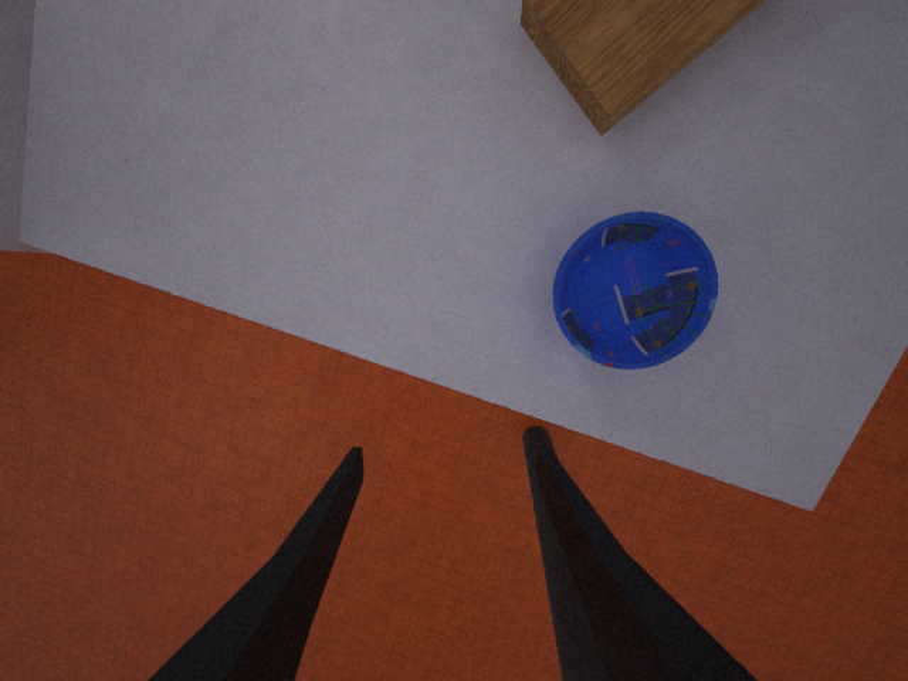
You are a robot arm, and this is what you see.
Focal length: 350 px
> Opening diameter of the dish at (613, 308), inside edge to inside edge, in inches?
4
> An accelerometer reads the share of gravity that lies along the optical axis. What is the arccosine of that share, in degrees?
11
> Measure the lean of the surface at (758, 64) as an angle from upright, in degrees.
90
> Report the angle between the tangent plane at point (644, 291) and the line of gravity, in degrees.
90
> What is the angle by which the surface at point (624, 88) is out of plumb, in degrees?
90
